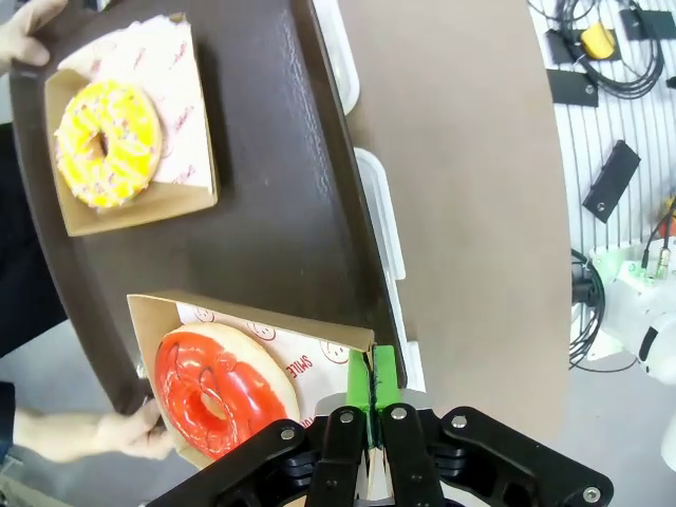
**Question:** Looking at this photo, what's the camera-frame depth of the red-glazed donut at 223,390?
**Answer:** 16.7 cm

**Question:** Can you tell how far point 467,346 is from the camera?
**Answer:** 54.5 cm

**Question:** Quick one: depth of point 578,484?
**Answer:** 6.6 cm

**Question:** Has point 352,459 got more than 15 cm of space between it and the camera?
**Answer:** no

